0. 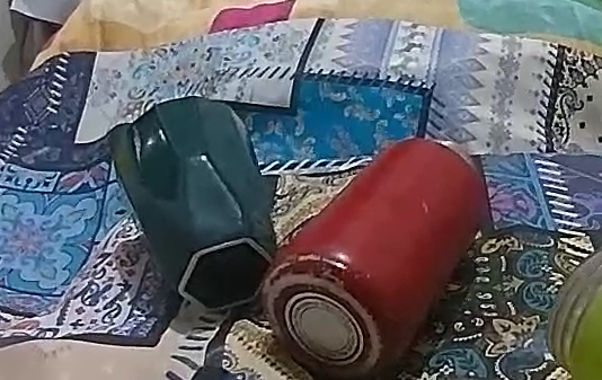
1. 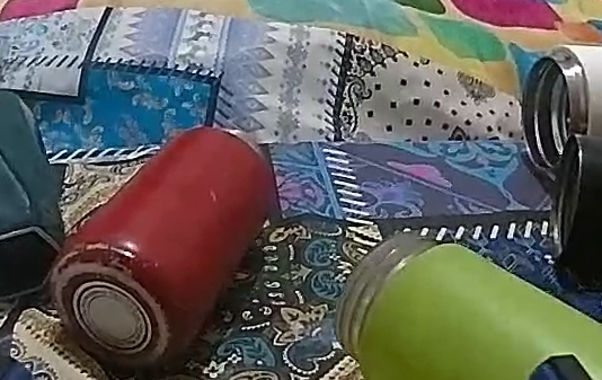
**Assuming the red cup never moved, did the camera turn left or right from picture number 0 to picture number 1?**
right

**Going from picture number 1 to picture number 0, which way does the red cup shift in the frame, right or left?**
right

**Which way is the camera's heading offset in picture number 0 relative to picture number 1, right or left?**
left

